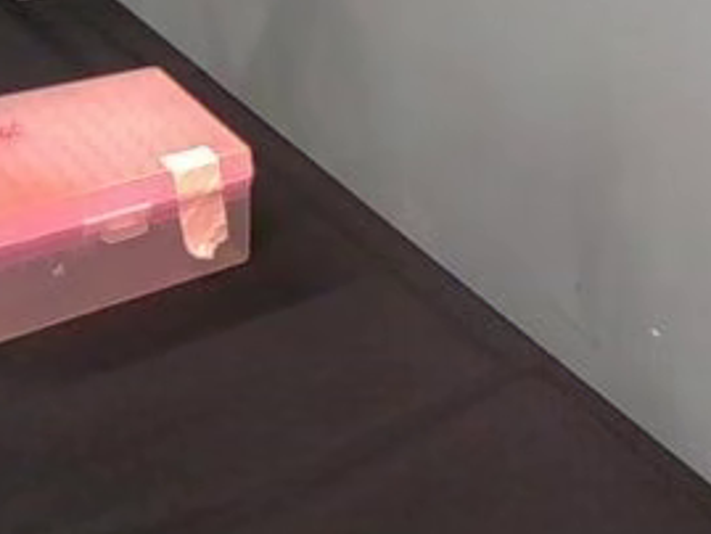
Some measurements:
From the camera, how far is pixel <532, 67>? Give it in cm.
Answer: 89.9
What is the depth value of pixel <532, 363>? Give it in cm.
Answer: 41.5
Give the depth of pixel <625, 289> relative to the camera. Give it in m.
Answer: 0.898
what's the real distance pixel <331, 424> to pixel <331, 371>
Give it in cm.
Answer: 2.8
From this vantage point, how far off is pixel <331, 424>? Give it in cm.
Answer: 38.7
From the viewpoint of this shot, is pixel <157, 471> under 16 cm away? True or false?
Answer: False.
